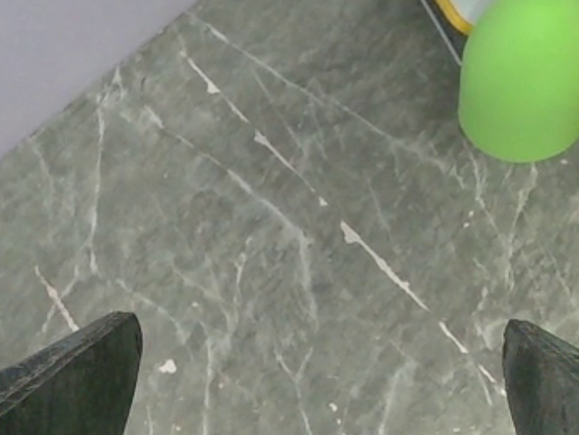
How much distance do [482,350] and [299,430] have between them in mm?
147

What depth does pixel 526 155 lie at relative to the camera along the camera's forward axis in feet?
1.33

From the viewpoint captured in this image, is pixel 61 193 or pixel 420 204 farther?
pixel 61 193

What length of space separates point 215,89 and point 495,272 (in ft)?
0.97

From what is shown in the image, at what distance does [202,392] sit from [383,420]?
0.14 m

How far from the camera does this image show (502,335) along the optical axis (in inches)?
18.58

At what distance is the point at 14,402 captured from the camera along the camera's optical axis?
9.5cm

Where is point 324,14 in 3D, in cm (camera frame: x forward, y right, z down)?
(61.1, 3.3, -18.6)

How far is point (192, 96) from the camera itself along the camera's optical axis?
0.61m

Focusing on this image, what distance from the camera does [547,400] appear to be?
0.12 meters

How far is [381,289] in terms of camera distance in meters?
0.50

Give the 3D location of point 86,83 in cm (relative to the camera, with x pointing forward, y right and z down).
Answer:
(63.7, -19.1, -12.6)

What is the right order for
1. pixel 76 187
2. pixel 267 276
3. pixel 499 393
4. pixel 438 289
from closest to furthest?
1. pixel 499 393
2. pixel 438 289
3. pixel 267 276
4. pixel 76 187

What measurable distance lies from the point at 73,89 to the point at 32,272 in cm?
17.7

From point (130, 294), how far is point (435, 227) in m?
0.26

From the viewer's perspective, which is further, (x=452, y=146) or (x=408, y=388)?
(x=452, y=146)

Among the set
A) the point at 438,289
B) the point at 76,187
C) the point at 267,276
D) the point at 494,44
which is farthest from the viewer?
the point at 76,187

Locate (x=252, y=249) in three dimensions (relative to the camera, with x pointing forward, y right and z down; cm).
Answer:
(54.1, -3.0, 2.7)

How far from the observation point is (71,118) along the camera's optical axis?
62.9cm

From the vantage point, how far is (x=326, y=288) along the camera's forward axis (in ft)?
1.69

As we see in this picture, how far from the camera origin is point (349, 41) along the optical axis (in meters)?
0.59

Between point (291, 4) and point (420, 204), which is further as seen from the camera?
point (291, 4)
